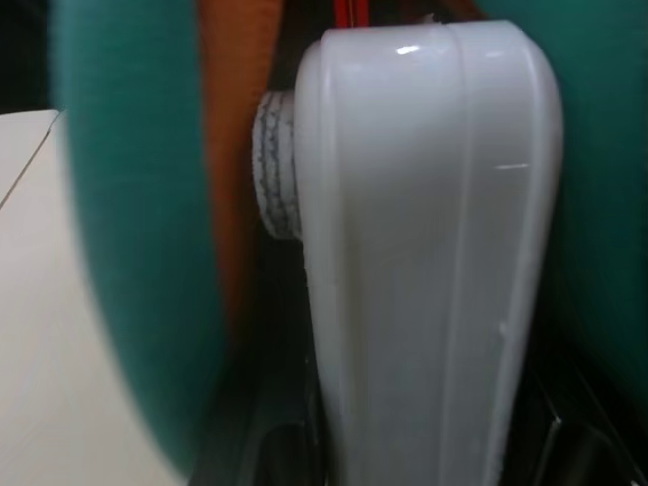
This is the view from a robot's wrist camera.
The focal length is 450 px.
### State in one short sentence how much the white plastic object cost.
The photo can't show what it cost.

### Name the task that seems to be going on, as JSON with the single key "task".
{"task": "gripping or handling a white plastic object"}

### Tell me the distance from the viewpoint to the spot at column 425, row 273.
55 mm

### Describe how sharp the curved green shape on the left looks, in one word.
Blurry

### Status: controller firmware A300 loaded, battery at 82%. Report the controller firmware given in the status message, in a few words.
Firmware A300

